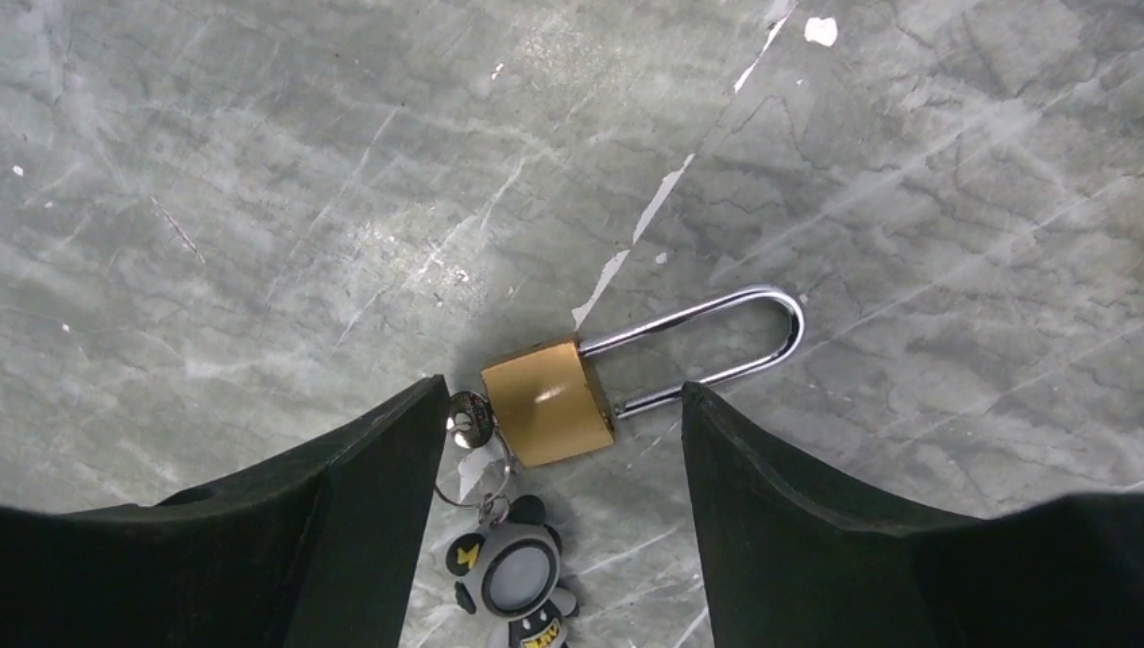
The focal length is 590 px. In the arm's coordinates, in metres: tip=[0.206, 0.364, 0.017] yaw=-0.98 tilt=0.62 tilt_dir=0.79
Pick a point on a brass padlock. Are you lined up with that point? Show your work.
Brass padlock: at (557, 417)
Spot straight below the gripper: (560, 394)
Offset right in the picture: about 0.001 m
Offset up in the picture: about -0.004 m
Picture right, in the arm's axes = (cos(yaw), sin(yaw)) = (cos(-0.98), sin(-0.98)) = (0.557, -0.830)
Picture up, in the arm's axes = (-sin(yaw), cos(yaw)) = (0.830, 0.557)
Move = offset right * picture right + offset up * picture up = 0.001 * (0.557, -0.830) + (-0.004) * (0.830, 0.557) = (-0.003, -0.003) m
New position = tip + move = (0.206, 0.364) + (-0.003, -0.003) = (0.203, 0.361) m
Length of the move = sqrt((-0.003)^2 + (-0.003)^2) = 0.004 m
Lined up (within 0.02 m)? 0.004 < 0.02, so yes
